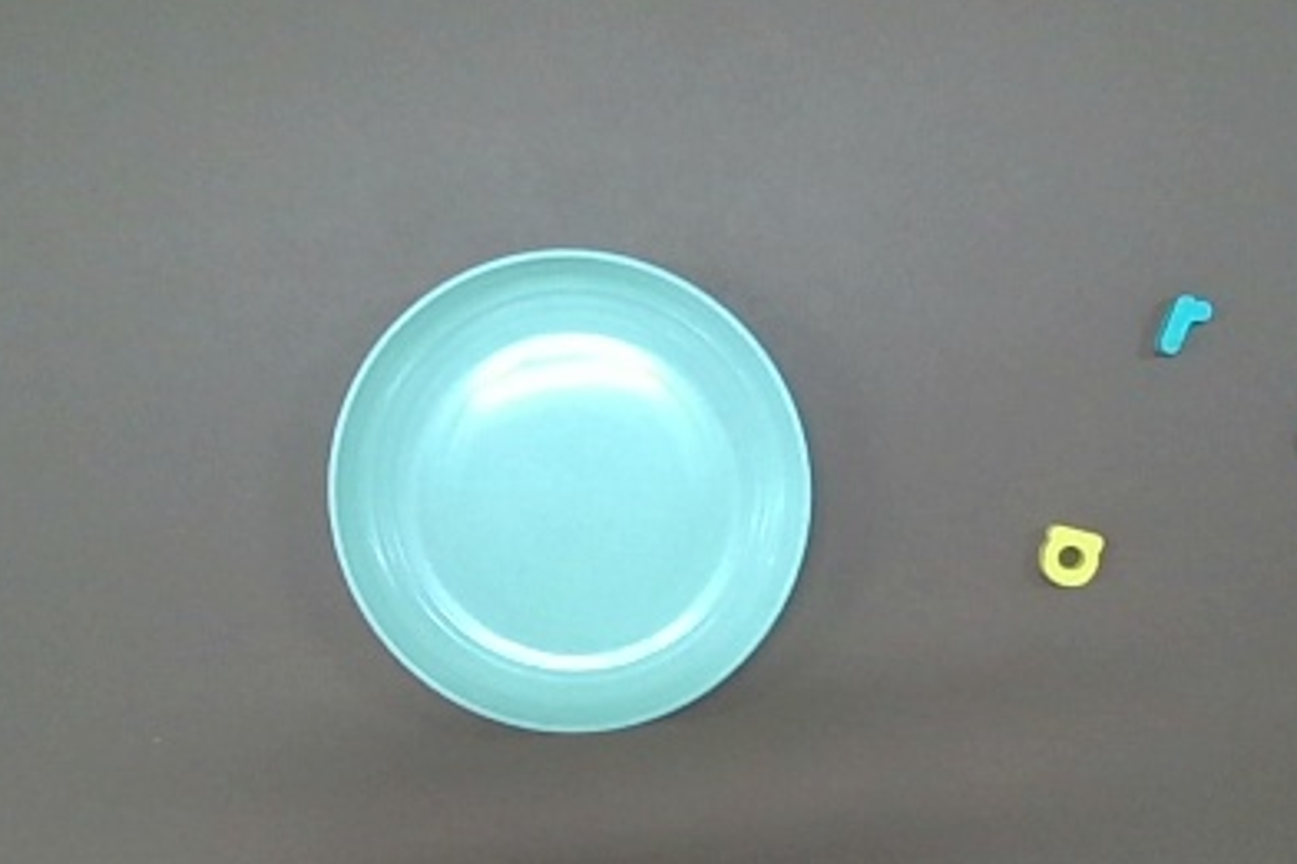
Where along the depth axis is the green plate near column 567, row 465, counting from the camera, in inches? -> about 21.4 in
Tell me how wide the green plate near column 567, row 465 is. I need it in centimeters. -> about 19.7 cm
